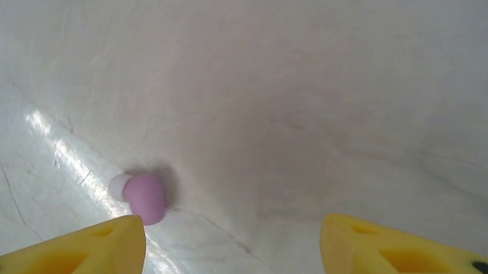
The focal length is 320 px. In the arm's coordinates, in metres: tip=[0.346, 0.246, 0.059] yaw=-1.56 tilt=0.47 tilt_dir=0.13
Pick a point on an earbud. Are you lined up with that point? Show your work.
Earbud: at (143, 196)
Where the gripper would land: (238, 194)
Gap right in the picture ≈ -0.041 m
Gap up in the picture ≈ 0.000 m
Picture right, in the arm's axes = (cos(yaw), sin(yaw)) = (cos(-1.56), sin(-1.56)) = (0.011, -1.000)
Picture up, in the arm's axes = (-sin(yaw), cos(yaw)) = (1.000, 0.011)
Move = gap right * picture right + gap up * picture up = -0.041 * (0.011, -1.000) + 0.000 * (1.000, 0.011) = (0.000, 0.041) m
New position = tip + move = (0.346, 0.246) + (0.000, 0.041) = (0.346, 0.287) m
Distance to move = sqrt(0.000^2 + 0.041^2) = 0.041 m
Lined up (within 0.02 m)? 0.041 >= 0.02, so no
